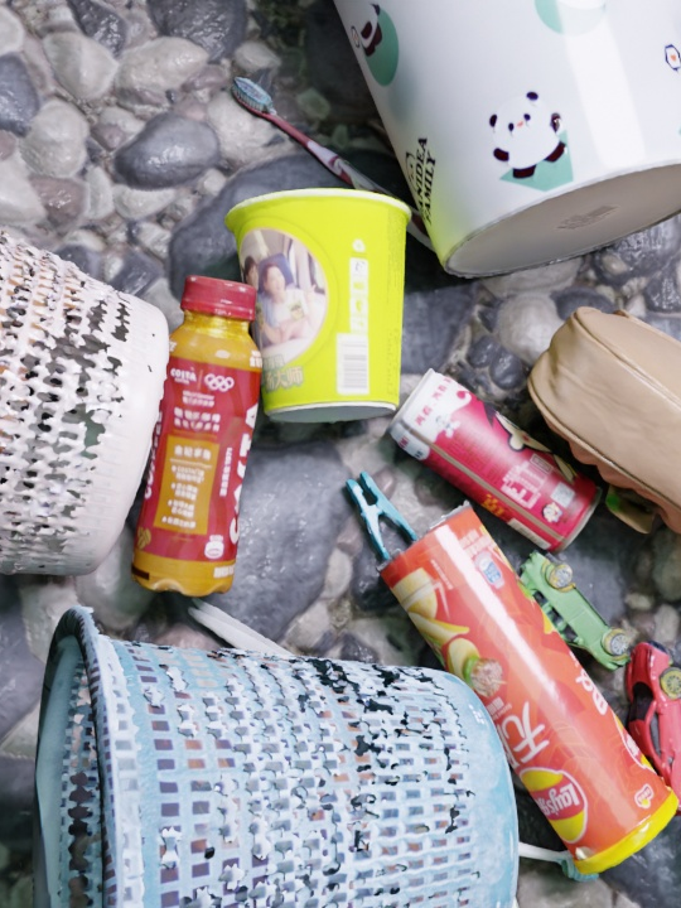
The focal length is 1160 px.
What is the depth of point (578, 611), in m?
0.70
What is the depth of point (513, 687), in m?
0.65
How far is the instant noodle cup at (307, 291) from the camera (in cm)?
69.4
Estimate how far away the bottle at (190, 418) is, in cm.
65.2
